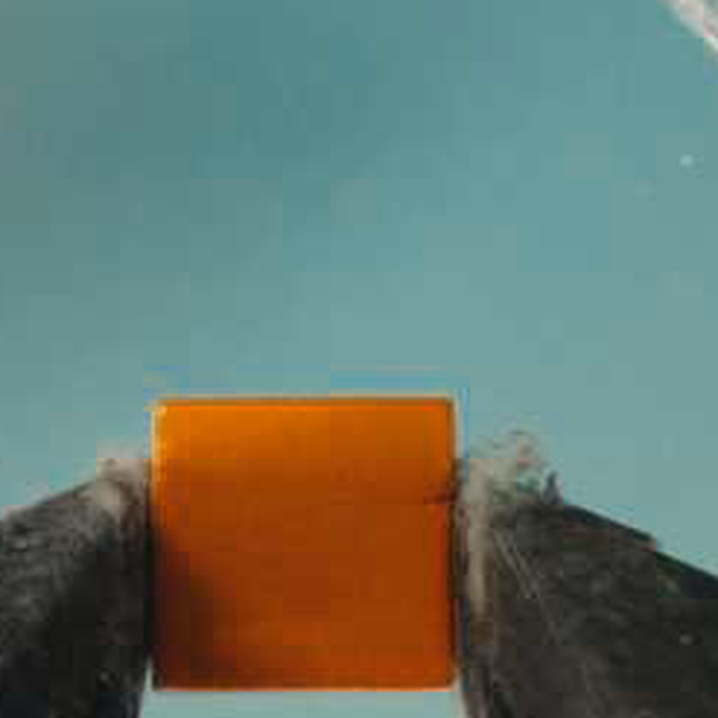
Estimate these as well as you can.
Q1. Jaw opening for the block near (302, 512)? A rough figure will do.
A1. 2 cm

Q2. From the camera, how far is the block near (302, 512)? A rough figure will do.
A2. 14 cm

